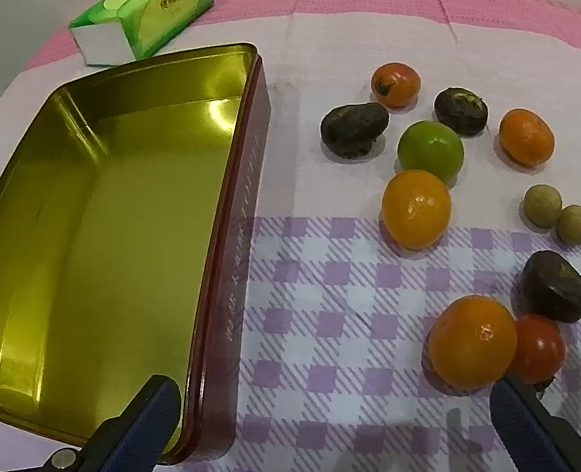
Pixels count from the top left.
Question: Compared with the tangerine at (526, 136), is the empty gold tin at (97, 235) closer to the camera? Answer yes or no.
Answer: No.

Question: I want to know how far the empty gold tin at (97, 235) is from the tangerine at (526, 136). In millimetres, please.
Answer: 273

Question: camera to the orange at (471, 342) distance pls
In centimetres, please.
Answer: 12.5

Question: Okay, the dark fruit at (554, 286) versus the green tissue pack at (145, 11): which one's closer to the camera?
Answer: dark fruit

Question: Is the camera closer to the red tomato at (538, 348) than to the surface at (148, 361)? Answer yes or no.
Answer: Yes.

